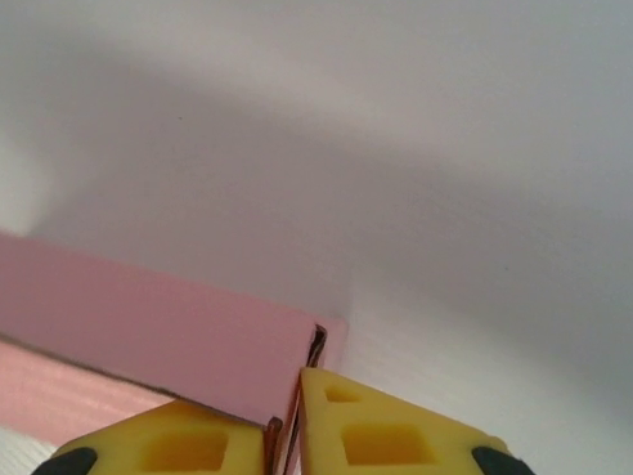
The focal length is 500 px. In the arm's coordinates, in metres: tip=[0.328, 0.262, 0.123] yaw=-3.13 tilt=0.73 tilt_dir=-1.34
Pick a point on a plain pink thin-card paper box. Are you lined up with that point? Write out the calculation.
Plain pink thin-card paper box: at (44, 340)
Spot straight below the gripper: (342, 359)
Gap right in the picture ~ -0.046 m
Gap up in the picture ~ 0.010 m
Picture right, in the arm's axes = (cos(yaw), sin(yaw)) = (cos(-3.13), sin(-3.13)) = (-1.000, -0.012)
Picture up, in the arm's axes = (-sin(yaw), cos(yaw)) = (0.012, -1.000)
Move = gap right * picture right + gap up * picture up = -0.046 * (-1.000, -0.012) + 0.010 * (0.012, -1.000) = (0.046, -0.009) m
Target = tip + move = (0.328, 0.262) + (0.046, -0.009) = (0.374, 0.253) m
Length of the move = sqrt(0.046**2 + (-0.009)**2) = 0.047 m
Lined up (within 0.02 m)? 0.047 >= 0.02, so no
